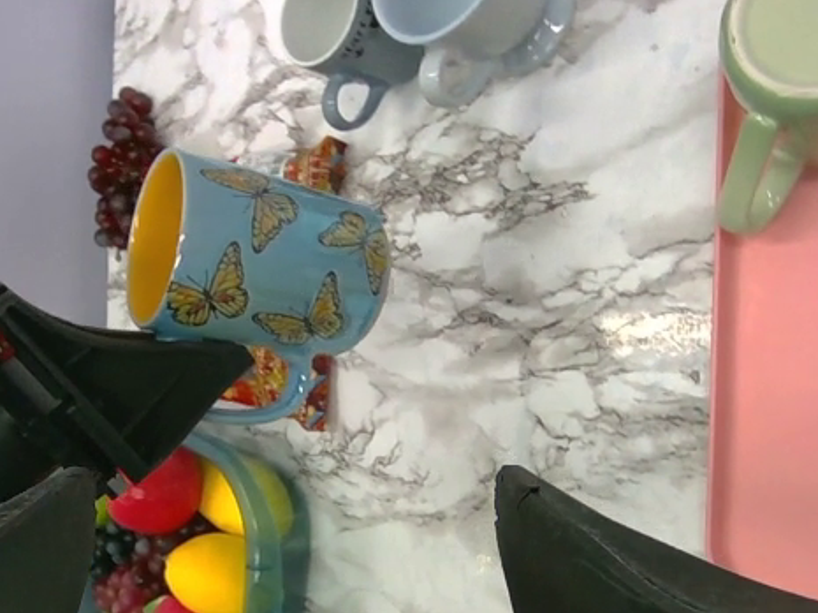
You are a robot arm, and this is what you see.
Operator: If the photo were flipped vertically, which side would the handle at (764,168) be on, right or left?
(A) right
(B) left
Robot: A
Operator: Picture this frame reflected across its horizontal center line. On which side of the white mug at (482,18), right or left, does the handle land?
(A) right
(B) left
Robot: A
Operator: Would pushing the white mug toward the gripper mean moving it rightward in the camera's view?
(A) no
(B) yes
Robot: A
